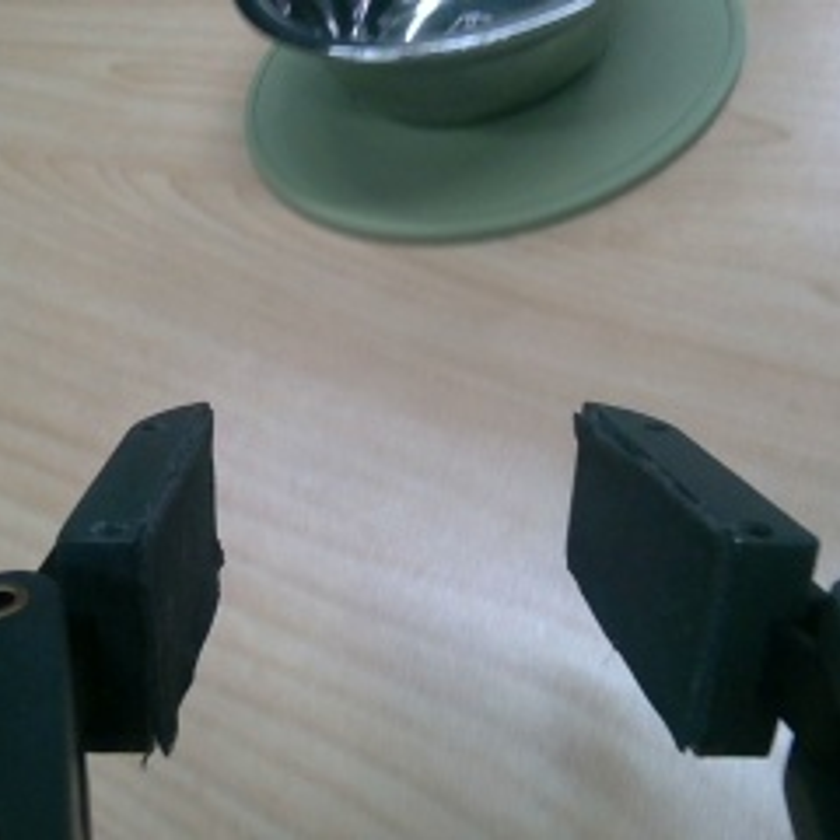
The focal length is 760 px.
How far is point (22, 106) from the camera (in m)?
0.325
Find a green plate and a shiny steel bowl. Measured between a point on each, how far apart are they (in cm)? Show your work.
Green plate: pixel (393, 180), depth ≈ 23.1 cm
Shiny steel bowl: pixel (446, 61), depth ≈ 19.5 cm
Difference in the image plane ≈ 2.2 cm
Depth difference = 23.1 - 19.5 = 3.6 cm
Total distance = √(difference in the image plane² + depth difference²) = √(2.2² + 3.6²) = 4.2 cm
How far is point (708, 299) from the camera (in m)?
0.183
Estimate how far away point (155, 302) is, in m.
0.238
